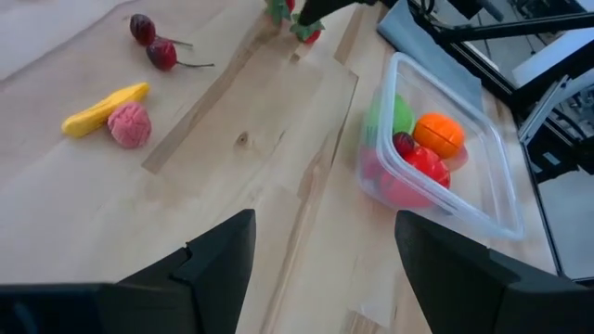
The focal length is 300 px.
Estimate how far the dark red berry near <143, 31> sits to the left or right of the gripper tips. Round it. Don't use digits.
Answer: fourteen centimetres left
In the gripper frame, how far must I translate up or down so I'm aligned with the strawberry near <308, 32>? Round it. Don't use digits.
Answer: nine centimetres up
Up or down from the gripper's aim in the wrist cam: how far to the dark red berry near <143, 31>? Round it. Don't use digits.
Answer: eight centimetres up
